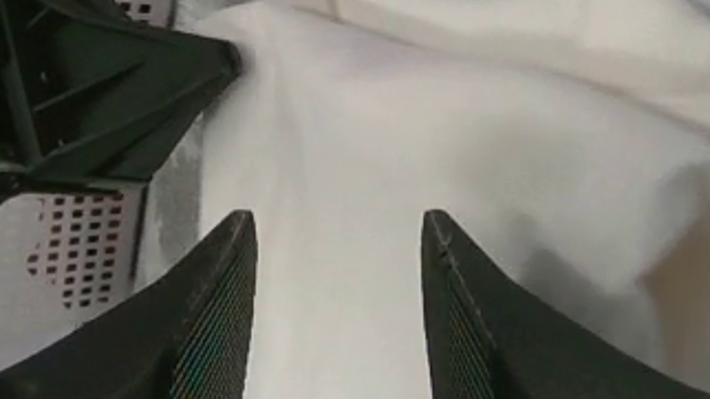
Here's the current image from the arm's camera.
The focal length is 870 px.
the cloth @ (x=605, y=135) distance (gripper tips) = 0.049 m
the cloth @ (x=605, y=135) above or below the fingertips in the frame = above
